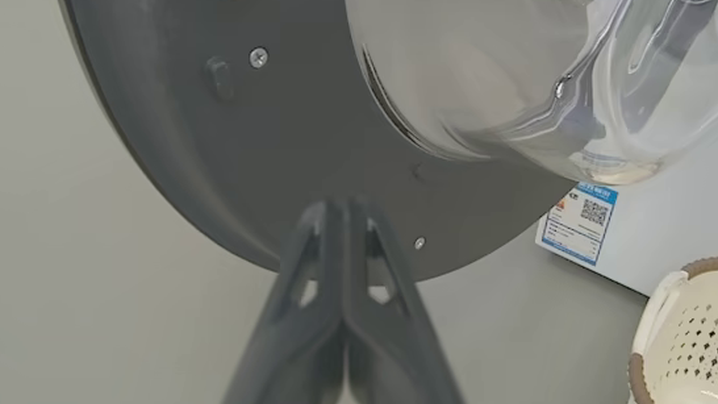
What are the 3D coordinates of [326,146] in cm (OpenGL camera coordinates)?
(-1.3, 2.3, -26.6)

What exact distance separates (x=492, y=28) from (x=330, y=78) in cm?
6.4

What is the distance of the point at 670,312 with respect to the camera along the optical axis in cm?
54.9

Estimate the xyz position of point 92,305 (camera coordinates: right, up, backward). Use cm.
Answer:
(-27.5, -10.6, -68.7)

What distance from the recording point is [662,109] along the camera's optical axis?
0.265 metres

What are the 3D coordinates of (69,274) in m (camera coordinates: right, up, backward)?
(-0.314, -0.078, -0.715)

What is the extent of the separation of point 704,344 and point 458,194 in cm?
38.4

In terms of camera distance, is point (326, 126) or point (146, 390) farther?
point (146, 390)

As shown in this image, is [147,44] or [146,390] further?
[146,390]

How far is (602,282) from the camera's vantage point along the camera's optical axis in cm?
73.3

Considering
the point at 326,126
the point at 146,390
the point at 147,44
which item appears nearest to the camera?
the point at 147,44

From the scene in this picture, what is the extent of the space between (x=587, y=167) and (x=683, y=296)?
1.221 feet

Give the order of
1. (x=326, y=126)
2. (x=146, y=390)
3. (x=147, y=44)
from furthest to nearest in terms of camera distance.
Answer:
(x=146, y=390) > (x=326, y=126) > (x=147, y=44)

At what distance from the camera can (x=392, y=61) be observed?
255mm

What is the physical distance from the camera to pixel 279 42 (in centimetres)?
22.0

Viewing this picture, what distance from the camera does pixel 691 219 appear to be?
611mm

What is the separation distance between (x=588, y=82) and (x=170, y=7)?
5.73 inches

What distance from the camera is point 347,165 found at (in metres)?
0.283

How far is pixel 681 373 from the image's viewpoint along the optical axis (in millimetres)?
626

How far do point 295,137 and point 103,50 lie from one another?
8.1 centimetres

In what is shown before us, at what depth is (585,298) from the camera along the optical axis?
2.333 ft

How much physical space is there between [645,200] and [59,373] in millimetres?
579
